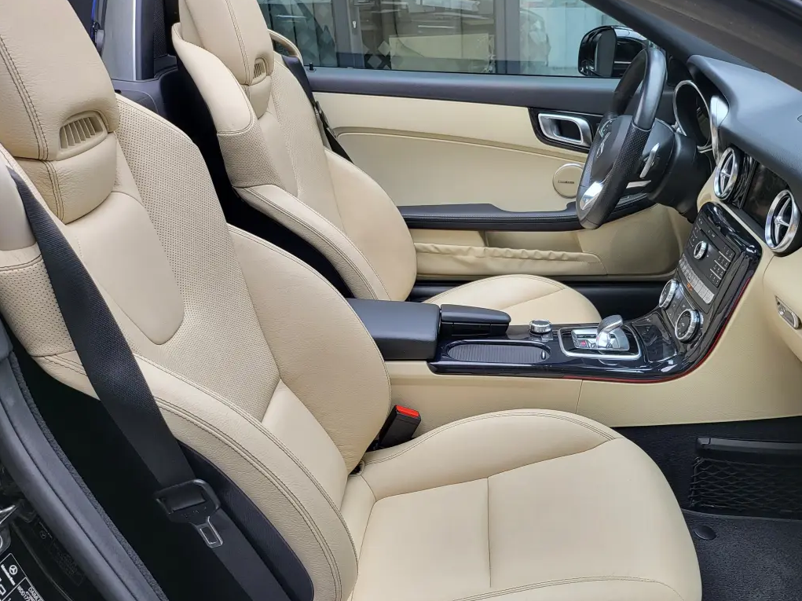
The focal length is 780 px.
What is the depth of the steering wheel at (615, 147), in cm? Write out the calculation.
Opposite edges: (654, 43), (588, 229)
Physical size ~ 39.5 cm
Size in pixels = sqrt((654 - 588)**2 + (229 - 43)**2) = 197 px
Depth = focal length * physical size / size in pixels = 780 * 39.5 / 197 = 156.4 cm
